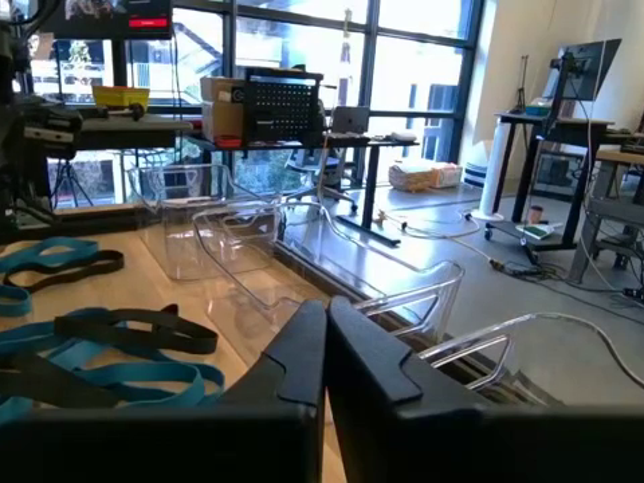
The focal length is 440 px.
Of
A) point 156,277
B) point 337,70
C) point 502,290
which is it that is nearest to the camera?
point 156,277

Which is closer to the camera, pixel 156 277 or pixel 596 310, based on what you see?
pixel 156 277

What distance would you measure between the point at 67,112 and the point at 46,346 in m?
0.243

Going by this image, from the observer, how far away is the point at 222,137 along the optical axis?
2.407m

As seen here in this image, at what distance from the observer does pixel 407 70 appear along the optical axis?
16.251 ft

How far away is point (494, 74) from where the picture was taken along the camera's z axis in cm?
536.4

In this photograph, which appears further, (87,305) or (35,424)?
(87,305)

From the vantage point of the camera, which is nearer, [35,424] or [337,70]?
[35,424]

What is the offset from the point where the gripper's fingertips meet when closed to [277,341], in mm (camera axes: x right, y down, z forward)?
(-10, -1, -33)

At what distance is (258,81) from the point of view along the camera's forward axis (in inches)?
91.41

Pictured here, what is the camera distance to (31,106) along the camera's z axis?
421 millimetres

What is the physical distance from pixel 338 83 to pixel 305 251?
418.0 cm

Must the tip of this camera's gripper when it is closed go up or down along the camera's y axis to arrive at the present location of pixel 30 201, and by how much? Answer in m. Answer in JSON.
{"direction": "up", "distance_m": 0.084}

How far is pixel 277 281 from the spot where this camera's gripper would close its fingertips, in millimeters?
463

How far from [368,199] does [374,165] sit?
1.028 feet

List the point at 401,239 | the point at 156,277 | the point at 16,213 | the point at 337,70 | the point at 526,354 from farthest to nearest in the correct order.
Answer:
the point at 337,70 → the point at 401,239 → the point at 526,354 → the point at 16,213 → the point at 156,277

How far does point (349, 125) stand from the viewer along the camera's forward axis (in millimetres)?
3071

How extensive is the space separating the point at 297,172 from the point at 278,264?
3.218 meters

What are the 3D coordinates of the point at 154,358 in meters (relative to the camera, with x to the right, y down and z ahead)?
(-0.149, 0.104, 0.375)

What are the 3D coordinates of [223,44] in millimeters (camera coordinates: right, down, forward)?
(-847, -1680, 3650)

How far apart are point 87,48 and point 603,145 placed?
352.2cm

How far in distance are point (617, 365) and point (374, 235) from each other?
1901 mm

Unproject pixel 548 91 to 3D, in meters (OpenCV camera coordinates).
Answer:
(1.606, -1.071, 3.233)

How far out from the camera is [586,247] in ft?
9.851

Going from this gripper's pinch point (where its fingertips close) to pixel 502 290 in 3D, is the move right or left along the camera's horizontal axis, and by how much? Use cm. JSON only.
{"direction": "right", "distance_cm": 110.1}

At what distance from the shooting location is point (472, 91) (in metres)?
5.463

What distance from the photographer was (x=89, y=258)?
22.36 inches
